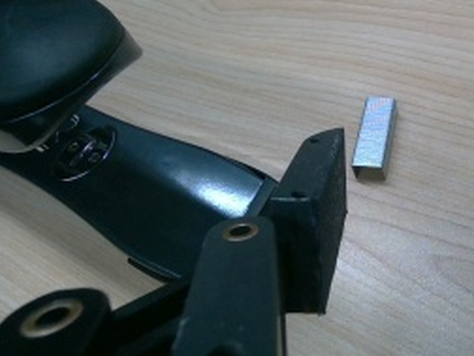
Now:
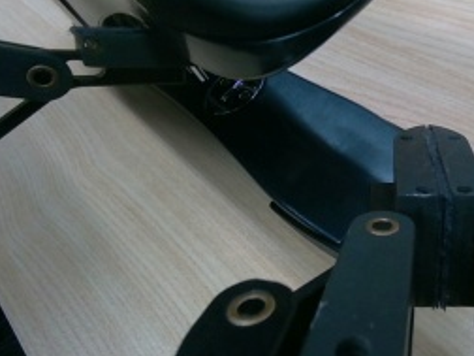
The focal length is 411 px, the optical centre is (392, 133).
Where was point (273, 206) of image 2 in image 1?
[131, 262]
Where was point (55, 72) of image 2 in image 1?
moved
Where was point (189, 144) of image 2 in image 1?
[41, 215]
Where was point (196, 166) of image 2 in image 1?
[50, 237]
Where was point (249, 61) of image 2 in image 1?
[10, 136]
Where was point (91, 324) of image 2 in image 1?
out of view
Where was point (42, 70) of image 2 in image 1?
moved
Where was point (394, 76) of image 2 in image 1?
[247, 117]
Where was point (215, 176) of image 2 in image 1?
[71, 243]
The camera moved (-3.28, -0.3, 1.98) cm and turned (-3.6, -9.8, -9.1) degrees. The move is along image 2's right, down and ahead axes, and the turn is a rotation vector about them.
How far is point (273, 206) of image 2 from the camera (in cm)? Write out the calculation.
Same point in image 1: (131, 262)
Lens distortion: small
Corrected for the turn = (131, 262) rotated by (3.6, 9.8, 9.1) degrees = (210, 191)
Parallax in x = 210 − 273 = -63 px
Pixels from centre = 210 − 392 = -182 px
Depth = (focal length × move right − pixels from centre × move ahead) ÷ parallax = (411 × (-3.28) − (-182) × 1.98) ÷ (-63) = (-1348.08 − (-360.36)) ÷ (-63) = -987.72 ÷ (-63) = 15.7 cm
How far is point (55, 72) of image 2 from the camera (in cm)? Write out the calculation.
Same point in image 1: it moved, so can't triangulate
Estimated depth ≈ 8.9 cm
